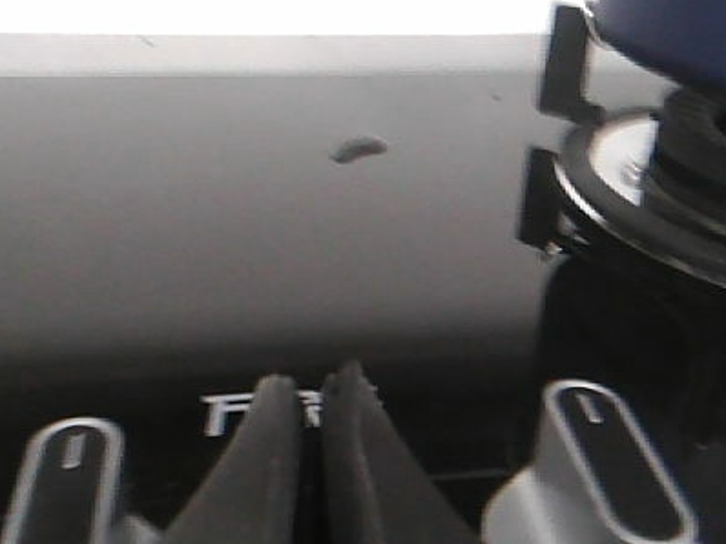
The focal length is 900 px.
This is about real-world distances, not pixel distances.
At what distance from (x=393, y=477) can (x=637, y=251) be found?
0.827 ft

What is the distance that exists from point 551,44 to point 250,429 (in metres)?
0.329

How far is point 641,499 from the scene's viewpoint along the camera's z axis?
0.163m

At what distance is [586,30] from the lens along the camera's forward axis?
37.5 centimetres

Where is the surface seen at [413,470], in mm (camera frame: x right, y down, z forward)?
(5, 19, 92)

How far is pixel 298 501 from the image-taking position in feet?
0.296

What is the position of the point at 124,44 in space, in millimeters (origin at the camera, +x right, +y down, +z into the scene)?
(-140, -134, 515)

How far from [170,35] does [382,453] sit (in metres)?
0.485

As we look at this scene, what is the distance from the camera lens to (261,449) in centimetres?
9.3

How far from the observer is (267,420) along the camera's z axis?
3.90 inches

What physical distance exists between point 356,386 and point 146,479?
0.119 meters

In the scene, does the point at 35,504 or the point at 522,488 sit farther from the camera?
the point at 522,488

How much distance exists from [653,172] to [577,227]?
42 mm

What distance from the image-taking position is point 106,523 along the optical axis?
14.6cm

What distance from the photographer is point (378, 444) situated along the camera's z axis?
96mm

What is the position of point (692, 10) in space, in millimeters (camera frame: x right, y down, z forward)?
(105, -83, 287)

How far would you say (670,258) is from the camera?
31.2cm

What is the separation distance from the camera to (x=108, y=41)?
1.706 ft

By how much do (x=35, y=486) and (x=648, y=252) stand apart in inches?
9.13
